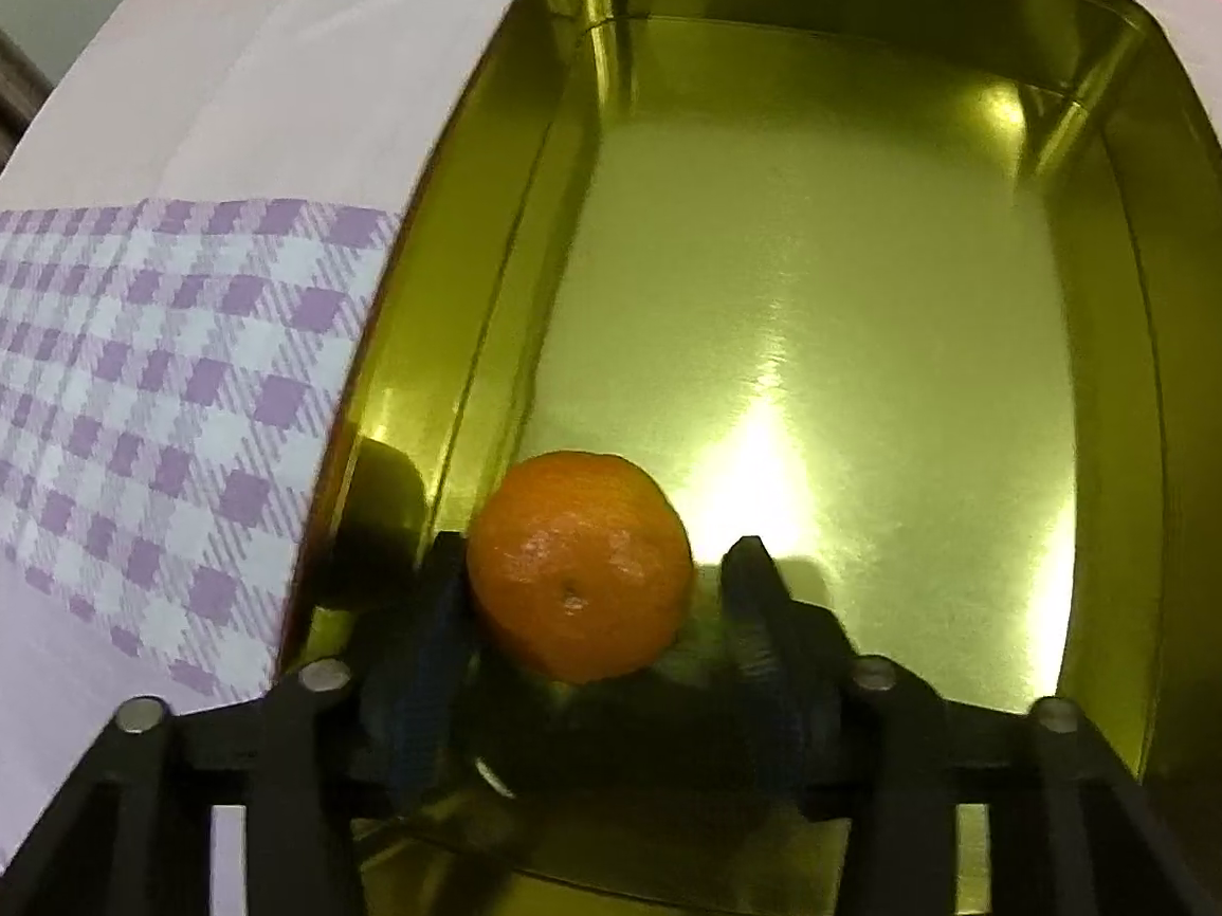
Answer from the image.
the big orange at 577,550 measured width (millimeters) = 37
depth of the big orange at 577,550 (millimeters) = 100
